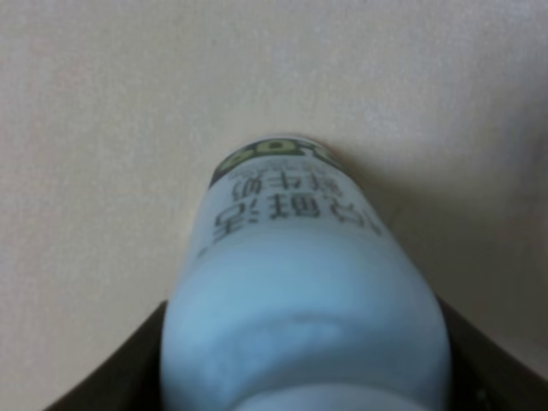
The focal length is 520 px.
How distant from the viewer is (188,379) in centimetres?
8.0

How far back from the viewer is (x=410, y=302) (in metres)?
0.087

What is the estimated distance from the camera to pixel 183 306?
0.088m

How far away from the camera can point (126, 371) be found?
0.294ft

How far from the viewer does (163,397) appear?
90 millimetres

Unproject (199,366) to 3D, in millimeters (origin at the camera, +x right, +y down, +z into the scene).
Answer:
(-12, 24, 80)

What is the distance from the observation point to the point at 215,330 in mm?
81

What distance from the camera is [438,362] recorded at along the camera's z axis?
0.282 ft

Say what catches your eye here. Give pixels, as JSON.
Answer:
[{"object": "bottle", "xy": [300, 291]}]

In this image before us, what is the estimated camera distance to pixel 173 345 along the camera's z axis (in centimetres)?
8.5

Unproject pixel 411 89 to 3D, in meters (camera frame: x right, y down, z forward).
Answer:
(0.046, -0.041, 0.181)
